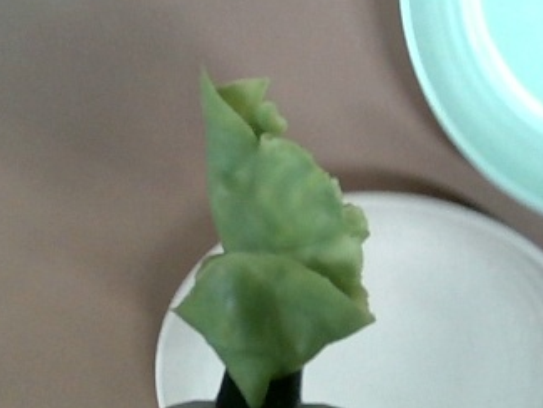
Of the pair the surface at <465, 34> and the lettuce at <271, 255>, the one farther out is the surface at <465, 34>.
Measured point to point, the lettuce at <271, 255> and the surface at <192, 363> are 0.19 m apart.
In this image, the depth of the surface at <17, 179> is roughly 0.30 m.
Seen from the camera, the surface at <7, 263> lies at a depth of 0.32 m.
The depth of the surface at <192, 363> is 0.30 m.
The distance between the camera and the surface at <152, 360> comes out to 0.33 m.
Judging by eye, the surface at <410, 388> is 0.30 m from the camera.
